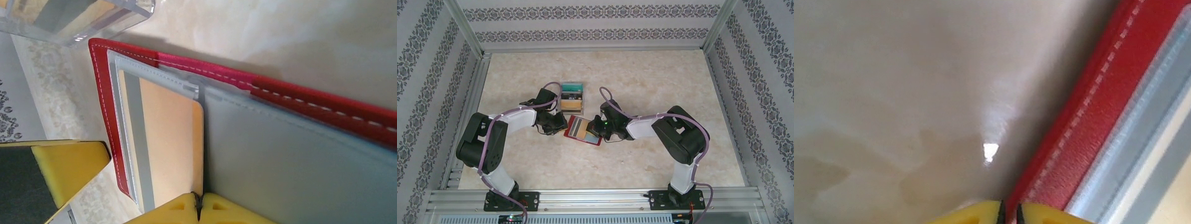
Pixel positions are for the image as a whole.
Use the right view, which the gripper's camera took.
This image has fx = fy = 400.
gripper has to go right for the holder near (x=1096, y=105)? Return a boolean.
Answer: True
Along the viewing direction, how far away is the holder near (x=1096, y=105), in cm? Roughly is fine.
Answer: 10 centimeters
